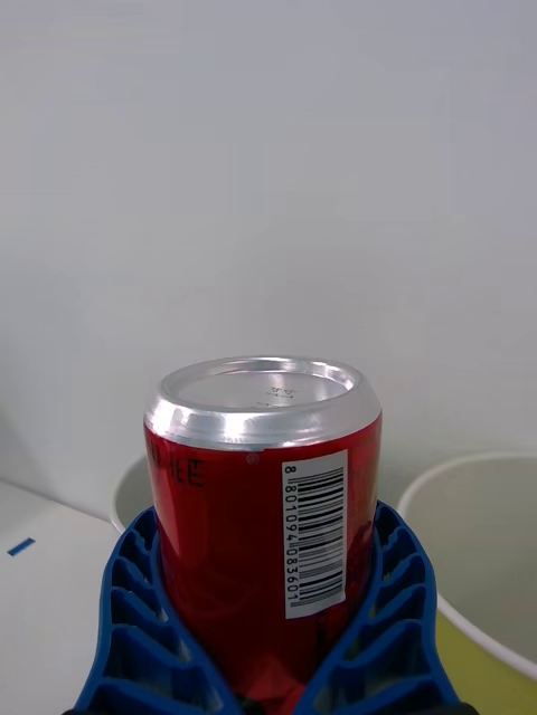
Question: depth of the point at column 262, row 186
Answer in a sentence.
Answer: I'd estimate 15.9 inches.

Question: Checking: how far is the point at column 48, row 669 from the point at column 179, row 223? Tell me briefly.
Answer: roughly 19.2 inches

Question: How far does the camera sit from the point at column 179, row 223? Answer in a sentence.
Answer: It's about 18.2 inches away.

